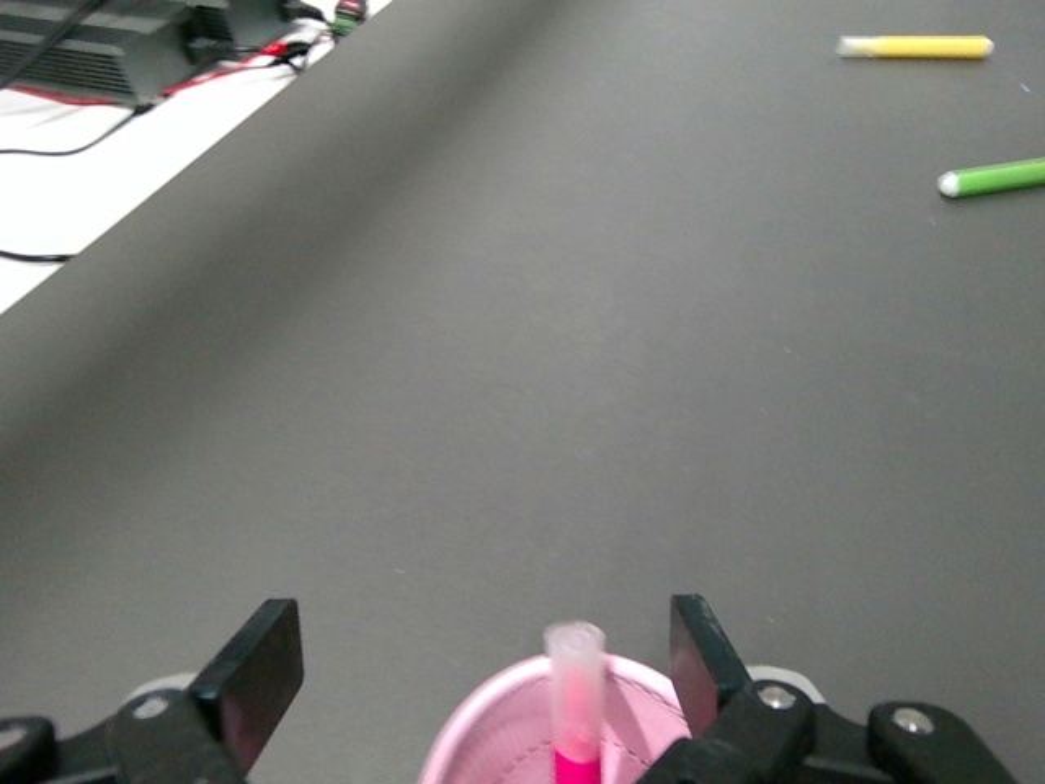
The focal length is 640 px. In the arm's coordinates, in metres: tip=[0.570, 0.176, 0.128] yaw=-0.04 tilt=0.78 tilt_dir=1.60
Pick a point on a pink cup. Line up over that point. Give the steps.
Pink cup: at (495, 742)
Spot straight below the gripper: (499, 670)
Error right in the image ≈ -0.002 m
Error up in the image ≈ -0.016 m
Image right, in the arm's axes = (cos(yaw), sin(yaw)) = (cos(-0.04), sin(-0.04)) = (0.999, -0.040)
Image up, in the arm's axes = (-sin(yaw), cos(yaw)) = (0.040, 0.999)
Move = error right · image right + error up · image up = -0.002 · (0.999, -0.040) + (-0.016) · (0.040, 0.999) = (-0.003, -0.016) m
Target = tip + move = (0.570, 0.176) + (-0.003, -0.016) = (0.567, 0.160) m
Length of the move = √((-0.003)² + (-0.016)²) = 0.016 m
Lined up already (within 0.02 m)? 0.016 < 0.02, so yes
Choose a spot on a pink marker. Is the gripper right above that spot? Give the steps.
Pink marker: at (575, 644)
Spot straight below the gripper: (499, 670)
Error right in the image ≈ 0.023 m
Error up in the image ≈ 0.006 m
Image right, in the arm's axes = (cos(yaw), sin(yaw)) = (cos(-0.04), sin(-0.04)) = (0.999, -0.040)
Image up, in the arm's axes = (-sin(yaw), cos(yaw)) = (0.040, 0.999)
Move = error right · image right + error up · image up = 0.023 · (0.999, -0.040) + 0.006 · (0.040, 0.999) = (0.023, 0.005) m
Target = tip + move = (0.570, 0.176) + (0.023, 0.005) = (0.593, 0.181) m
Length of the move = √(0.023² + 0.005²) = 0.024 m
Lined up (within 0.02 m)? 0.024 ≥ 0.02, so no
